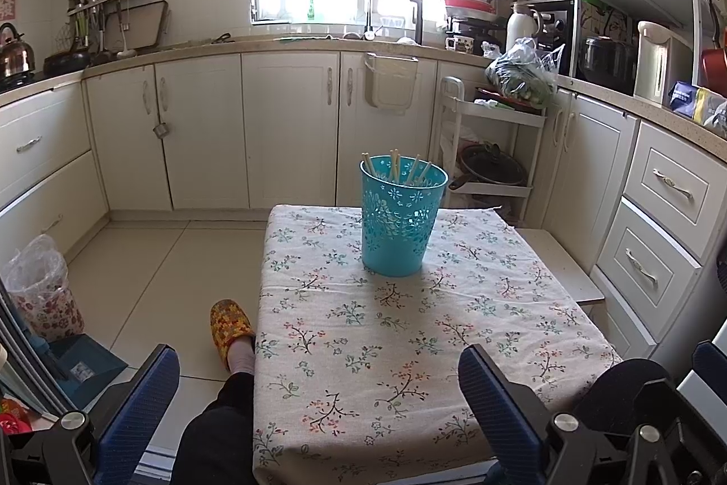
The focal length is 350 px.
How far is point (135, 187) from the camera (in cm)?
143.6
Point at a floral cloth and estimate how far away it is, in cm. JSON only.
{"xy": [375, 362], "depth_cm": 39.0}
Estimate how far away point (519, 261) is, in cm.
56.5
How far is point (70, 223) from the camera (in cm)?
121.2
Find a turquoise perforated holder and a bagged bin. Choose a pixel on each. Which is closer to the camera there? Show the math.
Turquoise perforated holder: at (401, 217), depth ≈ 47.0 cm
Bagged bin: at (43, 287), depth ≈ 75.7 cm
Depths: 47.0 < 75.7
Closer to the camera: turquoise perforated holder
